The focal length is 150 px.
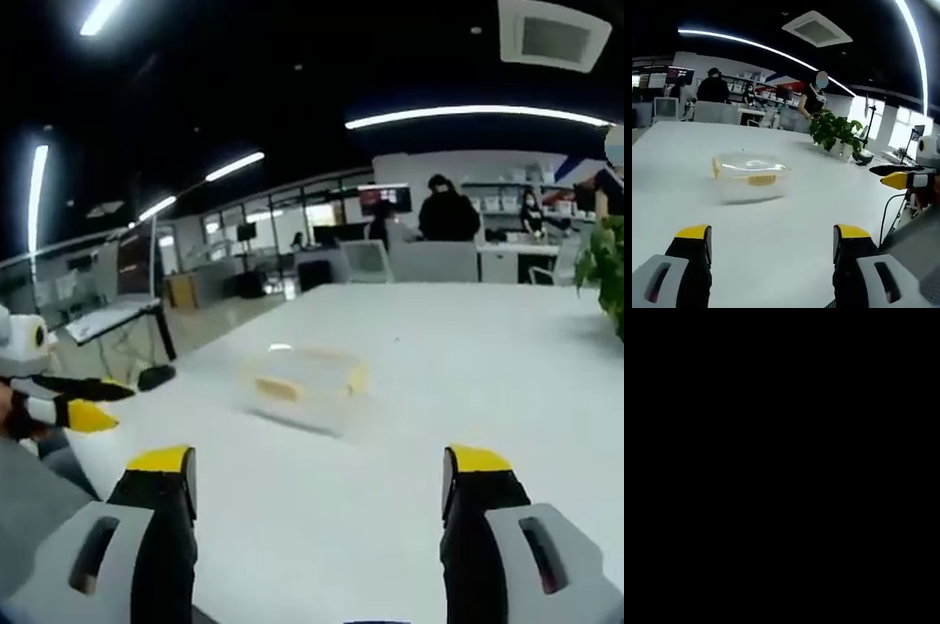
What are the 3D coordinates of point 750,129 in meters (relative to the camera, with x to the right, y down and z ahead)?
(-0.274, -0.195, 1.111)

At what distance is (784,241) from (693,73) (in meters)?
3.360

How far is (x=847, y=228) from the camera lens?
0.092 metres

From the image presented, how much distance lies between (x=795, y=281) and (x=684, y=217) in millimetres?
217

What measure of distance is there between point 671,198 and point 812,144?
3.130 feet

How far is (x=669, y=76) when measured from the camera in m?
1.806

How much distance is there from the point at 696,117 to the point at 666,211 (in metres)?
1.286

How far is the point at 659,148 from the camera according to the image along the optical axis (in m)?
0.404

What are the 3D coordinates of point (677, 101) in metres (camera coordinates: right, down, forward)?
(-1.478, -0.740, 1.513)

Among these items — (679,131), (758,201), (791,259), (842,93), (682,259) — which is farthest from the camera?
(842,93)

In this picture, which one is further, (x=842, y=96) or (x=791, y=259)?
(x=842, y=96)

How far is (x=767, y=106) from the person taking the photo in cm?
526.5

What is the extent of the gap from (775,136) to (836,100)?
588.6 cm

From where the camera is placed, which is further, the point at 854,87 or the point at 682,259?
the point at 854,87

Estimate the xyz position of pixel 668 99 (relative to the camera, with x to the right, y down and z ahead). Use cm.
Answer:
(-158.4, -76.0, 139.8)

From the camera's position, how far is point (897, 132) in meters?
4.298

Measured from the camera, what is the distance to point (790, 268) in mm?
172

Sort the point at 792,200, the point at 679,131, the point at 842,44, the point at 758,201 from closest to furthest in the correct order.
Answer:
the point at 758,201 → the point at 792,200 → the point at 679,131 → the point at 842,44

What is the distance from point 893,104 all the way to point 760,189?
621.6 centimetres

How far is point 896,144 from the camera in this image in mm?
4318

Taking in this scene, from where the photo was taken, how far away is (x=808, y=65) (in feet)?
14.140

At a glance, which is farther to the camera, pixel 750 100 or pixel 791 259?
pixel 750 100

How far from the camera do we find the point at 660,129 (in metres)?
0.608
